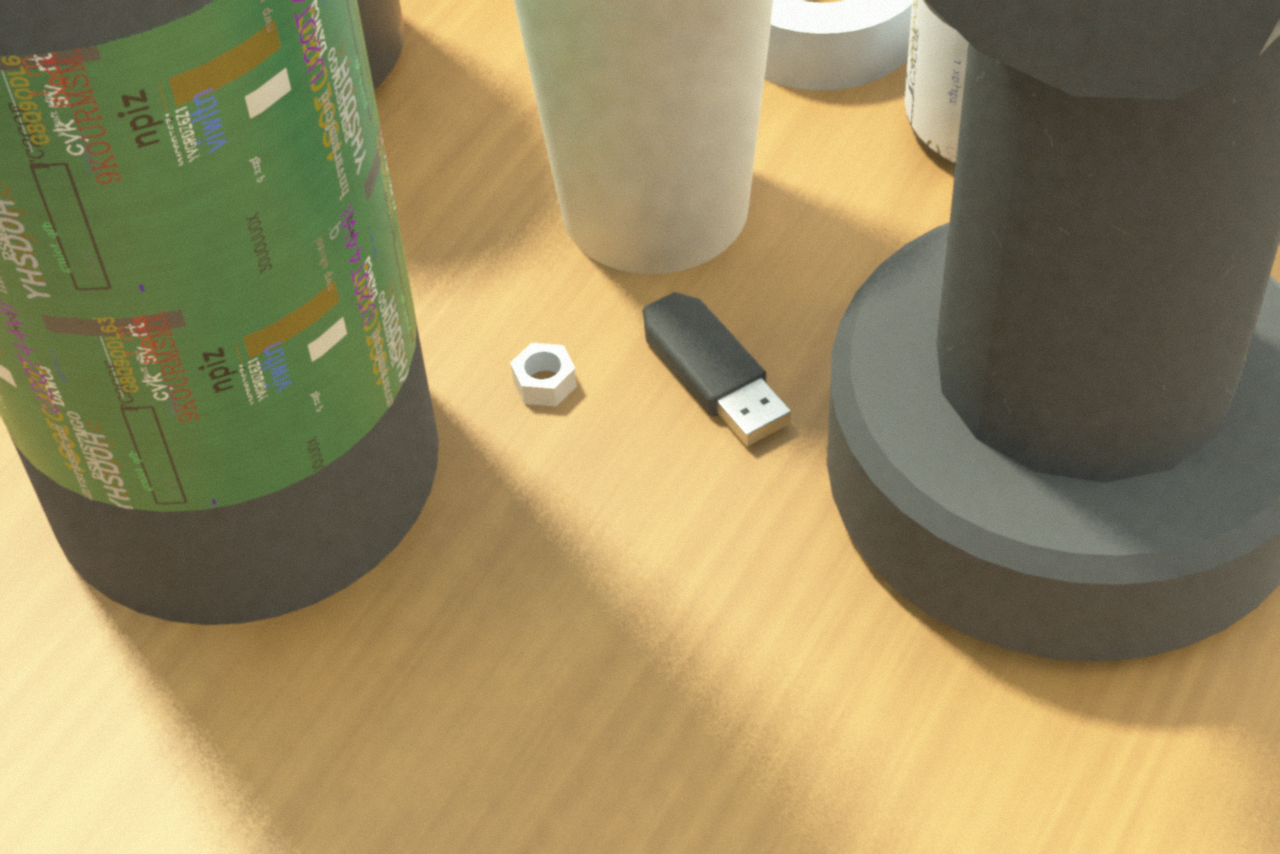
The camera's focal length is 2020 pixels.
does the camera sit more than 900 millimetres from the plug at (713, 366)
No

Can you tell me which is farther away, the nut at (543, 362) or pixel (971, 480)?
The nut at (543, 362)

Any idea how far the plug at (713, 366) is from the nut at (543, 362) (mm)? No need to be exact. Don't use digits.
Forty millimetres

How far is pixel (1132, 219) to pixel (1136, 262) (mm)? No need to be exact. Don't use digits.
Ten millimetres

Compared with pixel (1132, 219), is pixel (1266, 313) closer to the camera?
No

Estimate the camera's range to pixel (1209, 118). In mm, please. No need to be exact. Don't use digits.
Three hundred twenty-five millimetres

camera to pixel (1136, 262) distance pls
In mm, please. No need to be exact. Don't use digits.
Three hundred fifty millimetres

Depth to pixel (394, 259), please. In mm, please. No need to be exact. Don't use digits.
Three hundred ninety-eight millimetres

